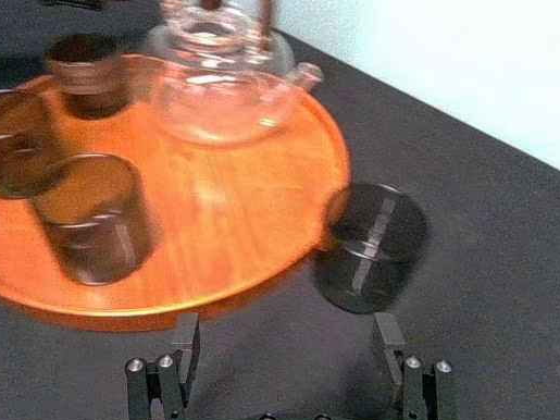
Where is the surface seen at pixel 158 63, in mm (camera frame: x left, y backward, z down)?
(103, -356, -124)

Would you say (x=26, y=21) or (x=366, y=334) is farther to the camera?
(x=26, y=21)

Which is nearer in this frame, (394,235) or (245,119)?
(394,235)

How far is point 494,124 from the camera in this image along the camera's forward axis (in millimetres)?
433

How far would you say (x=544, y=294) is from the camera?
29.6 cm

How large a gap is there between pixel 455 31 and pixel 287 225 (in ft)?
0.873

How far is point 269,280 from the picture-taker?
27.9 cm

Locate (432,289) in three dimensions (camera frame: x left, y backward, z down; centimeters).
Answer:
(-10.3, -29.3, 5.4)

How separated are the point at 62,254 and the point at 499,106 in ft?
1.328

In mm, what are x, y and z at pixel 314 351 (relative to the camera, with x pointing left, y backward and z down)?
(-21, -257, 84)

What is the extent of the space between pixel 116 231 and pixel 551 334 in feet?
0.909

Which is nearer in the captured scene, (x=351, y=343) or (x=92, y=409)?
(x=92, y=409)

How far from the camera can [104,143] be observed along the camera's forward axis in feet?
1.251

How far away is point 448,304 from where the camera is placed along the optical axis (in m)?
0.285

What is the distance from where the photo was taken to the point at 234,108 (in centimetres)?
35.6

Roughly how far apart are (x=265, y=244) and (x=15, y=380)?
0.170 metres

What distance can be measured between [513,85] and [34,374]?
44.4cm

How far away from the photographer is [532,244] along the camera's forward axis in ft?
1.075

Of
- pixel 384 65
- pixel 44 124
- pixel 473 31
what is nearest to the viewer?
pixel 44 124

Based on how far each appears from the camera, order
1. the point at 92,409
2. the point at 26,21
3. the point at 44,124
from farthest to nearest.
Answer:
the point at 26,21, the point at 44,124, the point at 92,409

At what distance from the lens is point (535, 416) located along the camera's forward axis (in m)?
0.238

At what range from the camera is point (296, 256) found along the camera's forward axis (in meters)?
0.289

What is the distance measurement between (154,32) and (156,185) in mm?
140
